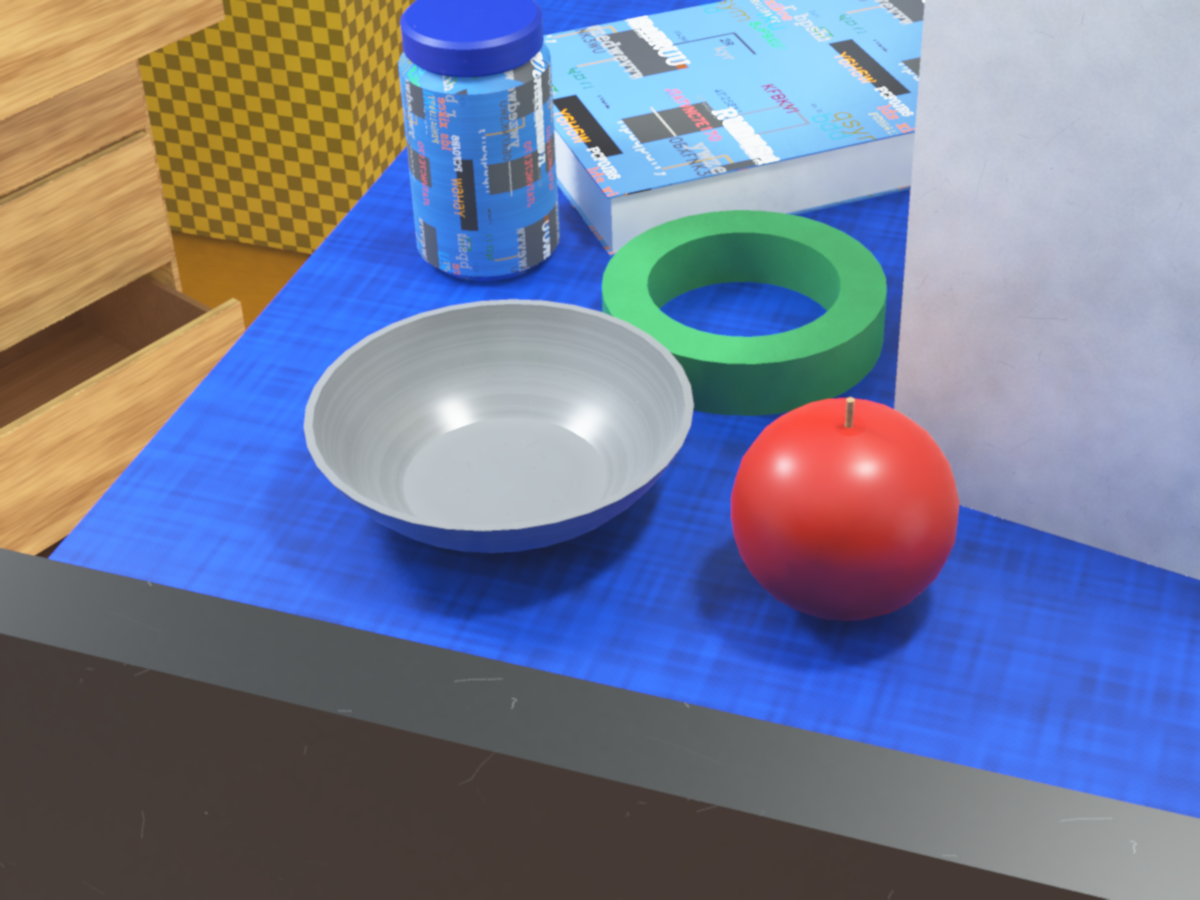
Q1. Find the depth of the book seen at (735,110). [cm] No need to be exact. Answer in JSON.
A1. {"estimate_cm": 87}

Q2. Farther one, pixel (158,307) or the jar seen at (480,135)? Answer in JSON.
A2. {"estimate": "pixel (158,307)"}

Q3. distance from camera to the bowl seen at (499,423)? [cm] No need to be exact. Answer in JSON.
A3. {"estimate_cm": 74}

Q4. Now determine: pixel (157,674) or pixel (252,209), which is farther from the camera? Answer in JSON.
A4. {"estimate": "pixel (252,209)"}

Q5. How far is the bowl seen at (499,423) located from the book seen at (735,110)? [cm] No need to be exact. Answer in JSON.
A5. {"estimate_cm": 22}

Q6. Checking: how far is pixel (891,249) from my camera right now? [cm] No need to be exact. Answer in JSON.
A6. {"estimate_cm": 83}

